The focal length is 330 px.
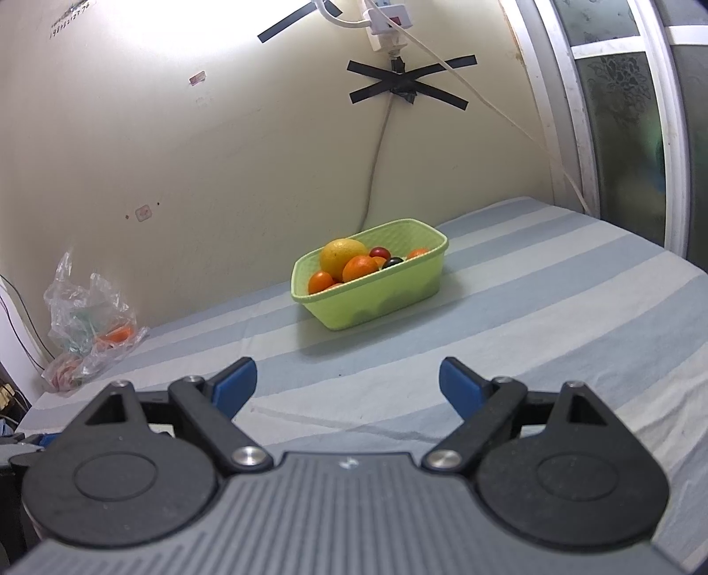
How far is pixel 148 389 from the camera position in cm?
37.3

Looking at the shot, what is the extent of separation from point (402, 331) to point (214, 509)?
0.28m

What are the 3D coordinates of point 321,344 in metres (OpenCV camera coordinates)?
(-0.025, 0.063, 0.336)

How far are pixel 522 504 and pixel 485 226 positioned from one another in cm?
48.3

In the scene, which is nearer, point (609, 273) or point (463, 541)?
point (463, 541)

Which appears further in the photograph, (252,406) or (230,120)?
(230,120)

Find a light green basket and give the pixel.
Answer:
(376, 301)

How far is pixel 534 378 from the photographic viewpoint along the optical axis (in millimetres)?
197

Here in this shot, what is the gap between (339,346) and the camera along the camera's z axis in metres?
0.32

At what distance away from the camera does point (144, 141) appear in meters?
0.47

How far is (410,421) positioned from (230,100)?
0.52 m

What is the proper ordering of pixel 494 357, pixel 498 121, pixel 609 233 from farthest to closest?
pixel 498 121, pixel 609 233, pixel 494 357

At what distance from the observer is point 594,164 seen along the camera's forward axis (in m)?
0.44

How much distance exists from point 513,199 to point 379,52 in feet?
1.15

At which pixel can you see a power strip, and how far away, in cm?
(387, 19), 33.7 cm

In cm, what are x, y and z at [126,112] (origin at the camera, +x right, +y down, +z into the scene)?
(-39.5, -31.1, 44.1)

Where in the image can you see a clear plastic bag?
(84,332)

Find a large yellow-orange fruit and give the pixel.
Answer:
(343, 255)

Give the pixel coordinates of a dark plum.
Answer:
(392, 261)

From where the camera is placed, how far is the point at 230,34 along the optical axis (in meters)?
0.41

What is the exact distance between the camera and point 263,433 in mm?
245

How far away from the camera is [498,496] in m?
0.04
